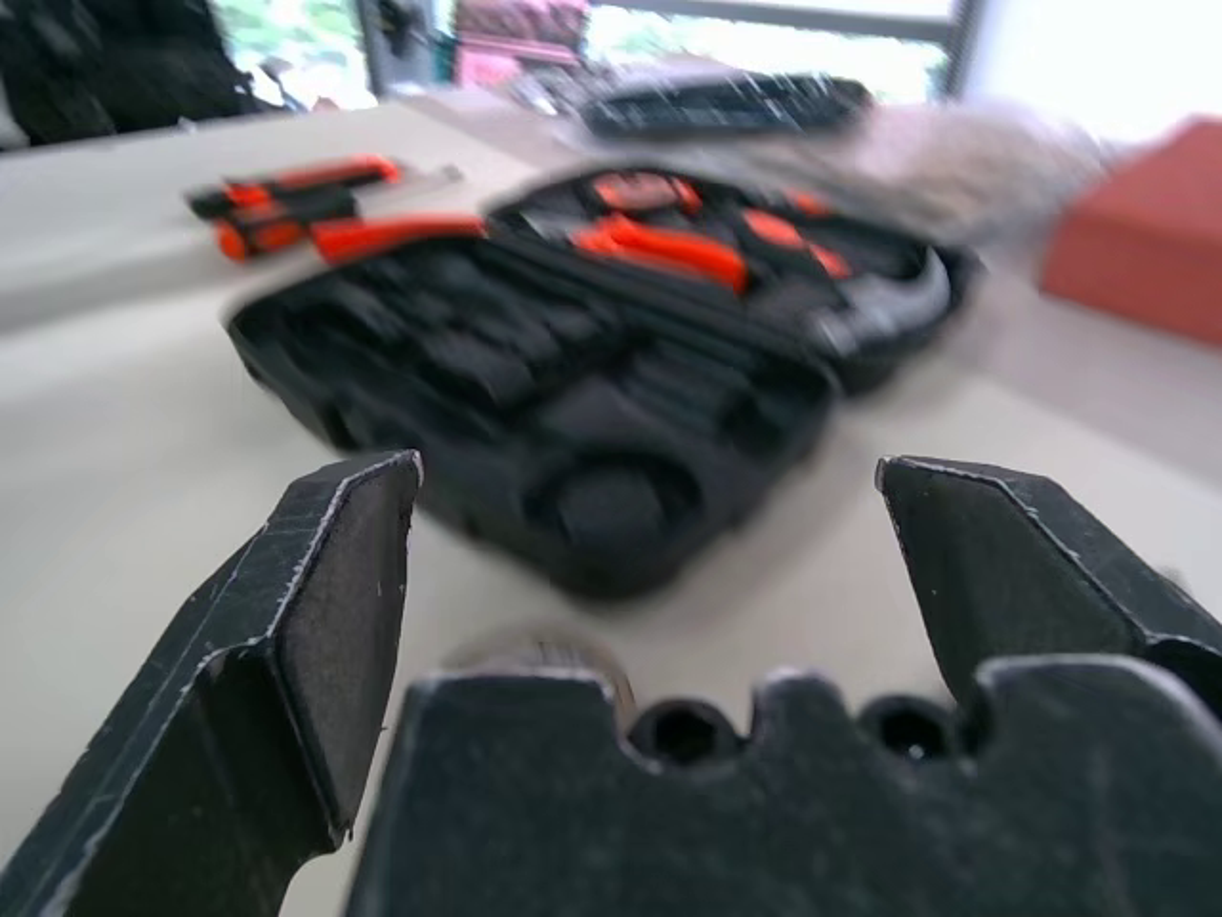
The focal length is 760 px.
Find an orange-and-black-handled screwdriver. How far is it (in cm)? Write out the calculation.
Location: (363, 170)
Endpoints: (188, 206), (395, 163)
Apparent size = sqrt((395 - 188)**2 + (206 - 163)**2) = 211 px
Physical size ~ 14.1 cm
Depth = focal length * physical size / apparent size = 760 * 14.1 / 211 = 50.8 cm
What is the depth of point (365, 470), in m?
0.086
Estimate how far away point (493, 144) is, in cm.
64.8
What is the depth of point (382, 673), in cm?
8.2
